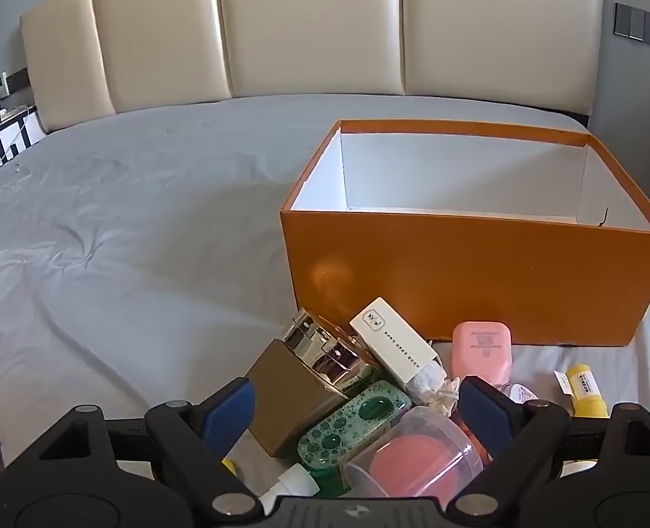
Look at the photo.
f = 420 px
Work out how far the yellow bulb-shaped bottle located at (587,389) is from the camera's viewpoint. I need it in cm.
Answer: 24.0 centimeters
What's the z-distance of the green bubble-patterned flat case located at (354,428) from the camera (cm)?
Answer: 23.2 centimeters
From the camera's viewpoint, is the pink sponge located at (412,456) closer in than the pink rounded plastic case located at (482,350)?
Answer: yes
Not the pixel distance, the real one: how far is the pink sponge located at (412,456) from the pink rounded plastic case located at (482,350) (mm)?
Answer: 95 millimeters
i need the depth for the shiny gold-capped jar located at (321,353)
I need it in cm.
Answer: 25.9 centimeters
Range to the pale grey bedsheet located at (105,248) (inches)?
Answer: 19.9 inches
